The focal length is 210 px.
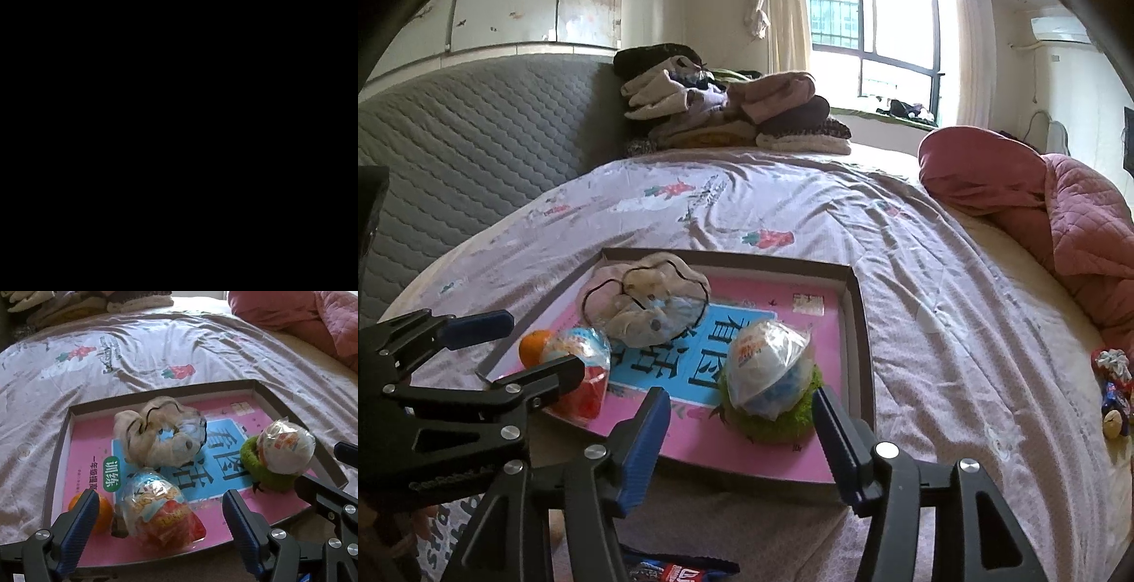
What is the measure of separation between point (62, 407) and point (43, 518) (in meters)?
0.219

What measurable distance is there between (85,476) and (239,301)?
0.873m

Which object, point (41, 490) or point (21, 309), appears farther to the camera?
point (21, 309)

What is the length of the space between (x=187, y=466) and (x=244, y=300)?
80.4 centimetres

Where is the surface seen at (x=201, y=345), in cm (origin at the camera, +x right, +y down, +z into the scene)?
(6.1, -23.2, 49.6)

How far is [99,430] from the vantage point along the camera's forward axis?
0.274 meters

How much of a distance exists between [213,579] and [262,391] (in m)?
0.278

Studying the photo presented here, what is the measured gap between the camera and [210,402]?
31.9 cm

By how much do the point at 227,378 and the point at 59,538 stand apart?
382 millimetres

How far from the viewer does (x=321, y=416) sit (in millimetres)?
287

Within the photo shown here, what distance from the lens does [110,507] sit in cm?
16.9

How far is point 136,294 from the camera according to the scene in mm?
934

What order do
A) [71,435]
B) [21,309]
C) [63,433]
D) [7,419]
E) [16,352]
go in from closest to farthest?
[63,433]
[71,435]
[7,419]
[16,352]
[21,309]

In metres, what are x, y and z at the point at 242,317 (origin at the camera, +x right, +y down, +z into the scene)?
(0.271, -0.487, 0.733)

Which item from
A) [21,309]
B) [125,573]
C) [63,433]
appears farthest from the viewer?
[21,309]

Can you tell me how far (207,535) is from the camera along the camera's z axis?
6.64 inches

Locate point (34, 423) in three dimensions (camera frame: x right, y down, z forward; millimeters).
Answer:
(-232, -22, 275)

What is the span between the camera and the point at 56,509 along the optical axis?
0.560 feet

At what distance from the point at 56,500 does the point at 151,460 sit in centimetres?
10.8

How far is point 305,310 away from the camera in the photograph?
1.964 ft

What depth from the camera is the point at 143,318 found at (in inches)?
27.47

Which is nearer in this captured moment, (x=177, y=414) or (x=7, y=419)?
(x=177, y=414)

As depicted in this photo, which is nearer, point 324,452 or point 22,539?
point 22,539
